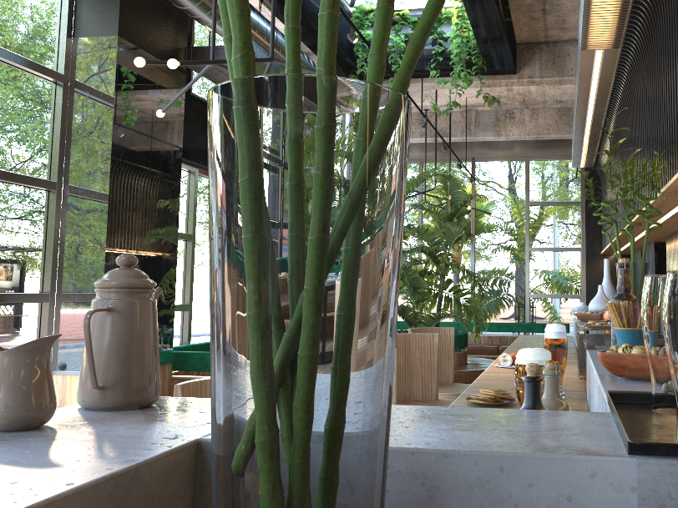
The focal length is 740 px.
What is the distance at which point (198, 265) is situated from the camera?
7979 millimetres

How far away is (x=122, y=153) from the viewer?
231 inches

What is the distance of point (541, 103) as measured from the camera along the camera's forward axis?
38.4 feet

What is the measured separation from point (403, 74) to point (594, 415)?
0.62 m

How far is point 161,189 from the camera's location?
21.0 feet

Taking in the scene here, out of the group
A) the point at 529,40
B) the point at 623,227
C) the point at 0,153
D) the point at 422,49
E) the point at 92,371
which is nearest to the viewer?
the point at 422,49

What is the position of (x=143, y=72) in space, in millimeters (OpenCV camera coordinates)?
(-1553, -1453, 6110)

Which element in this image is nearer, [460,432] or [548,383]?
[460,432]

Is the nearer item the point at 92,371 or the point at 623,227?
the point at 92,371

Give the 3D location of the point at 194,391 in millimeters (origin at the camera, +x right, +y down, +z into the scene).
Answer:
(-404, 391, 2217)

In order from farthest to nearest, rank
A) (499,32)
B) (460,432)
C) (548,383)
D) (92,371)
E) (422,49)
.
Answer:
(499,32) > (548,383) > (92,371) > (460,432) > (422,49)

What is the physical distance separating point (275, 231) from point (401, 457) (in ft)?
1.17

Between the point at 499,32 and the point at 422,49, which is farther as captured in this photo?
the point at 499,32

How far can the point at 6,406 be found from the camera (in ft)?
3.25

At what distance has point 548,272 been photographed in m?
12.7

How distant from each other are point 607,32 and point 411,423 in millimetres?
2017

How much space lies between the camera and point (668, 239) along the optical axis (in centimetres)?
796

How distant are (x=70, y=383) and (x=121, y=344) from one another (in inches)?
192

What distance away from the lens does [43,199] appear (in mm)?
5731

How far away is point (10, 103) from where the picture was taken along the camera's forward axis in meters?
5.39

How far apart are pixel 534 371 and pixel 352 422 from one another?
603 mm

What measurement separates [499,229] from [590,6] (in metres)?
10.8

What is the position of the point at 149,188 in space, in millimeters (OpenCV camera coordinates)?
(-1516, -541, 6241)
